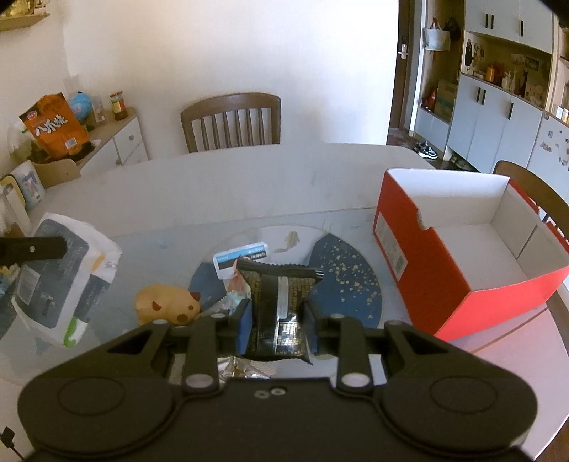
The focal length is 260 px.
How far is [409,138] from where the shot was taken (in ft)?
8.69

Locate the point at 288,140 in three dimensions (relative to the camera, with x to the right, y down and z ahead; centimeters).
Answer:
(5.1, -52.4, 127.8)

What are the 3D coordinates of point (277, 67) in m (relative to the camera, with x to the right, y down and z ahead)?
(-0.001, -0.802, 1.020)

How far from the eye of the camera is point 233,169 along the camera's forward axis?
55.7 cm

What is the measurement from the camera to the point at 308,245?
38.0cm

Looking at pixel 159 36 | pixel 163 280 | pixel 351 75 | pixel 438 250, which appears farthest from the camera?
pixel 351 75

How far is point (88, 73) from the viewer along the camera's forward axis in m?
0.84

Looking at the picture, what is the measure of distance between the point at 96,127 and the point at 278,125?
0.90m

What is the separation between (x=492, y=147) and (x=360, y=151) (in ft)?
6.30

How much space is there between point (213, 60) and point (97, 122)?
0.65 meters

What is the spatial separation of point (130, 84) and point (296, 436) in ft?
4.57

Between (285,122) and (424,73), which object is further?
(424,73)

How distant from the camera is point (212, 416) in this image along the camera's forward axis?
4.5 centimetres

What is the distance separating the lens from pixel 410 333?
77mm

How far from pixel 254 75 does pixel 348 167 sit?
812 millimetres

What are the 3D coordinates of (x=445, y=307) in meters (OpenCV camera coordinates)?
(0.159, 0.061, 0.210)

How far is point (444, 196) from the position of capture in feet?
1.16

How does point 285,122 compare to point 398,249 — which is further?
point 285,122

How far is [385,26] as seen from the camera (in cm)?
87.6

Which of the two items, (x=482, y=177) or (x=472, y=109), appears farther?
(x=472, y=109)

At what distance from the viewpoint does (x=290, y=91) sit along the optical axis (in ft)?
3.63

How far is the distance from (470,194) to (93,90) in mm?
1513

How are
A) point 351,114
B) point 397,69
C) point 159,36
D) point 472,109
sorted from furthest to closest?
1. point 397,69
2. point 472,109
3. point 351,114
4. point 159,36
